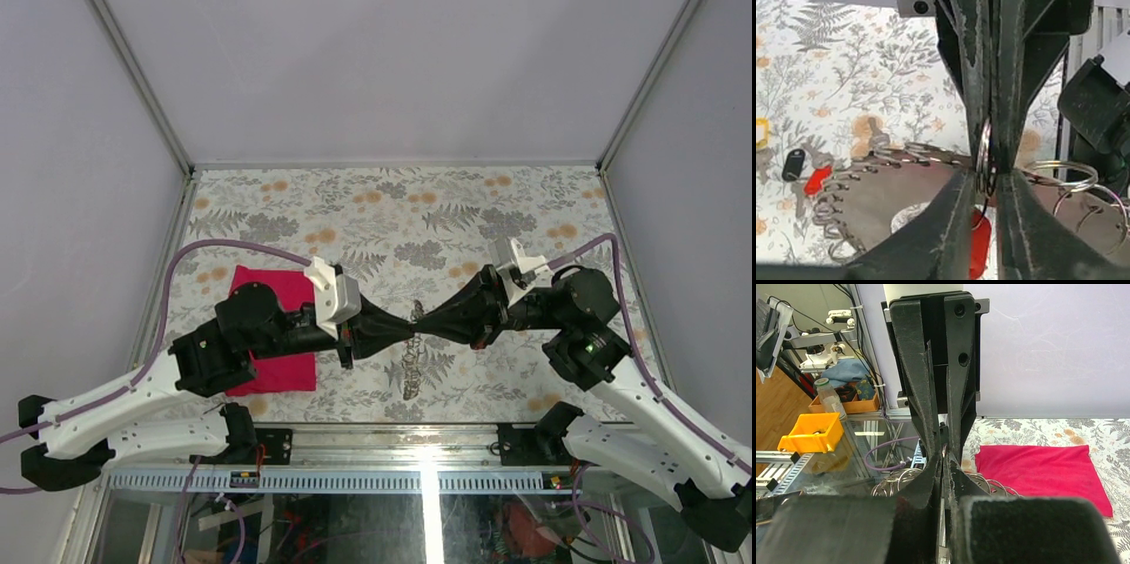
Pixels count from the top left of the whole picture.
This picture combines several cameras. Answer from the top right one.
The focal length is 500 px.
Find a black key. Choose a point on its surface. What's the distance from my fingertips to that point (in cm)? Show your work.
Where the fingertips would meet: at (982, 179), depth ≈ 14.9 cm
Black key: at (793, 165), depth ≈ 59.4 cm
Forward = object depth − fingertip depth = 59.4 − 14.9 = 44.5 cm
Right of the fingertips ≈ -23.7 cm
Down from the fingertips ≈ 4.0 cm
Distance = √(forward² + right² + down²) = √(44.5² + (-23.7)² + 4.0²) = 50.6 cm
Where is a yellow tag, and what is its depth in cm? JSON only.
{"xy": [759, 133], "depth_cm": 63.1}
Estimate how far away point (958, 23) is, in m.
0.141
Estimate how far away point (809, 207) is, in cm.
56.3
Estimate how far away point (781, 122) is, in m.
0.645
